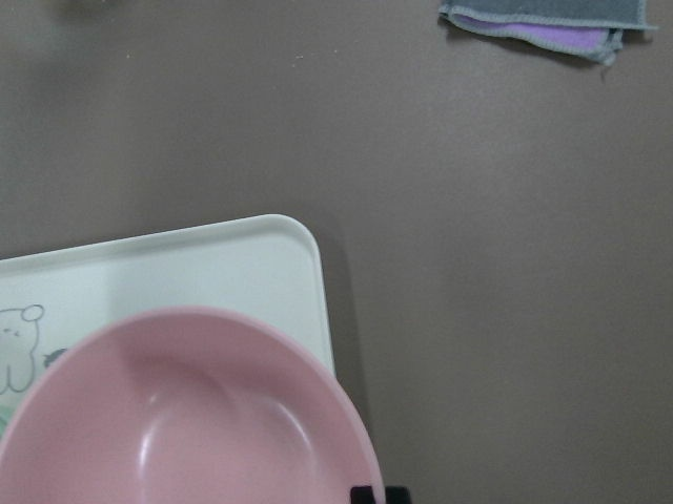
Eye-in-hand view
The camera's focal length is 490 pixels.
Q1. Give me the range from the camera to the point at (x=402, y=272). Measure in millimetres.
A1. 321 millimetres.

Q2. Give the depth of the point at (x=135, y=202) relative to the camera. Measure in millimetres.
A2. 369 millimetres.

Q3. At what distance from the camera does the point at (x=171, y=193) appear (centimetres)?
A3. 36.4 centimetres.

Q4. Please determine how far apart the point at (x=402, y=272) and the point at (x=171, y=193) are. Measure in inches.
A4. 7.1 inches.

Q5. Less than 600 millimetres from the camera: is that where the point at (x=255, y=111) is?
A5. Yes.

